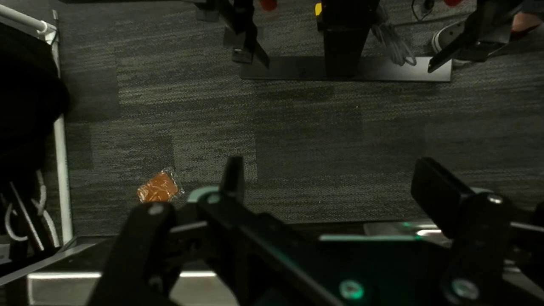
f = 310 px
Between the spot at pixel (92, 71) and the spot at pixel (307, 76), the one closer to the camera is the spot at pixel (307, 76).
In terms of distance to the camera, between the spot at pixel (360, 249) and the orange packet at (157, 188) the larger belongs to the orange packet at (157, 188).
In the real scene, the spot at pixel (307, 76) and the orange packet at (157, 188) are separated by 60.8 cm, point to point.
